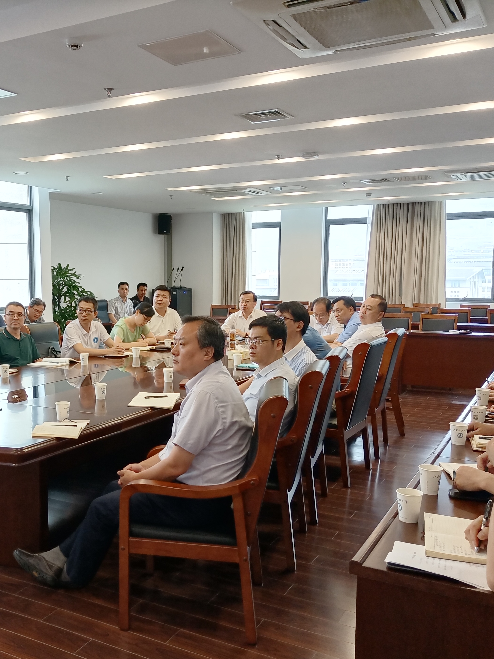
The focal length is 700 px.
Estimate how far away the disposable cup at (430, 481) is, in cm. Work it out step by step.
Edge pixels: (429, 464), (429, 494)
Real size: about 9.9 cm
Size in the image = 494 - 464 = 30 px
Depth = focal length * real size / size in the image = 700 * 9.9 / 30 = 231.0 cm
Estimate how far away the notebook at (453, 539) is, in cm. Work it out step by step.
Edge pixels: (424, 542), (486, 550)
Real size: about 16.2 cm
Size in the image = sqrt((486 - 424)^2 + (550 - 542)^2) = 63 px
Depth = focal length * real size / size in the image = 700 * 16.2 / 63 = 180.0 cm
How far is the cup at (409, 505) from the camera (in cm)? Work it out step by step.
Edge pixels: (409, 487), (409, 523)
Real size: about 10.0 cm
Size in the image = 523 - 487 = 36 px
Depth = focal length * real size / size in the image = 700 * 10.0 / 36 = 194.4 cm
